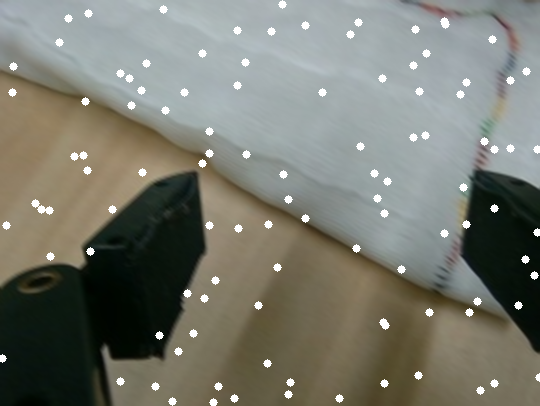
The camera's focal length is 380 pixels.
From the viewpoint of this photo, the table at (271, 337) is 0.119 m away.
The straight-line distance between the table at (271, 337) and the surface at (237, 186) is 0.057 m.
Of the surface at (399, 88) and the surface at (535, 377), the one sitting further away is the surface at (399, 88).
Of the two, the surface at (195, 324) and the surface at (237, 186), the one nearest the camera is the surface at (195, 324).
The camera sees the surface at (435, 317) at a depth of 0.116 m.
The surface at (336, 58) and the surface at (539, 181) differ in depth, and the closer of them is the surface at (539, 181).
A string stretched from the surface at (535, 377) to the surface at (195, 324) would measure 0.106 m.
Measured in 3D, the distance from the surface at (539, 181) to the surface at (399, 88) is 0.067 m.
